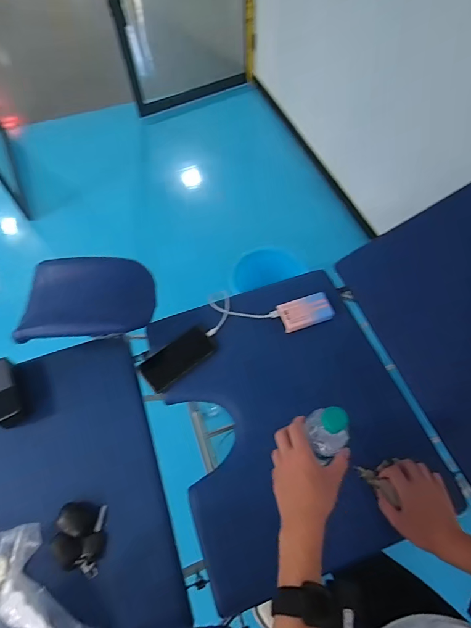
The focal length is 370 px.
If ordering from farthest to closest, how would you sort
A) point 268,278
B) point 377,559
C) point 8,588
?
point 268,278, point 377,559, point 8,588

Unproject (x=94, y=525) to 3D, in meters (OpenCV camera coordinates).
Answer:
(-0.238, 0.358, 0.617)

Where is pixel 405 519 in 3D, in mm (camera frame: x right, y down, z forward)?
(267, 322, 572)

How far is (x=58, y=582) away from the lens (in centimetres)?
57.3

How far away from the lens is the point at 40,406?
732mm

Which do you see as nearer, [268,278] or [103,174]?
[268,278]

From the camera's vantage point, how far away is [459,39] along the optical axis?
113.8 centimetres

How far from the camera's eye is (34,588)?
1.779ft

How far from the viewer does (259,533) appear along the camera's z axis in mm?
665

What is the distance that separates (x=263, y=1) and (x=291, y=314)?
2.39 metres

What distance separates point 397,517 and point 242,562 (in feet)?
0.89

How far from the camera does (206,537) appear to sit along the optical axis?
24.58 inches

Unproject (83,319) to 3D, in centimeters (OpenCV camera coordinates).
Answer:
(-30.8, 1.2, 74.0)

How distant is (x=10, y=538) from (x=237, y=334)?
1.731 ft

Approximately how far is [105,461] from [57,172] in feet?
7.61

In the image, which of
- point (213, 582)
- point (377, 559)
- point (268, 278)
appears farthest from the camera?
point (268, 278)

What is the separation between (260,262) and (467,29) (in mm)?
1019

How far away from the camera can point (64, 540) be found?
61.2 cm

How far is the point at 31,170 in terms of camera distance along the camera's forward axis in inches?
95.21

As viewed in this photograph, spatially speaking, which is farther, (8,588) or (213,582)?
(213,582)

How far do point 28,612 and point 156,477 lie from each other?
24.7cm

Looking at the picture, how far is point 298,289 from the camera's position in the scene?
0.83m

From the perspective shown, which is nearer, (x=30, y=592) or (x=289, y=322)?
(x=30, y=592)
